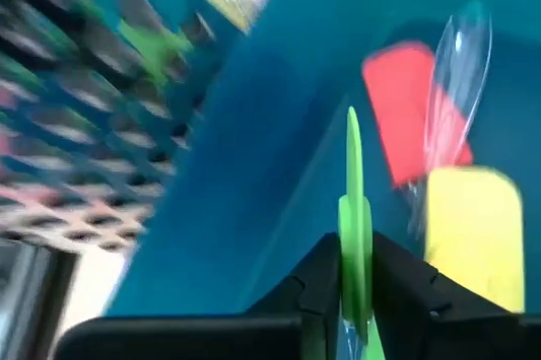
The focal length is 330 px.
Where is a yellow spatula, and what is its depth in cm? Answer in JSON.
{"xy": [474, 217], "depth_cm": 11.1}
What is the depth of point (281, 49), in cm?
12.2
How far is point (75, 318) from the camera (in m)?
0.21
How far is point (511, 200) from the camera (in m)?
0.11
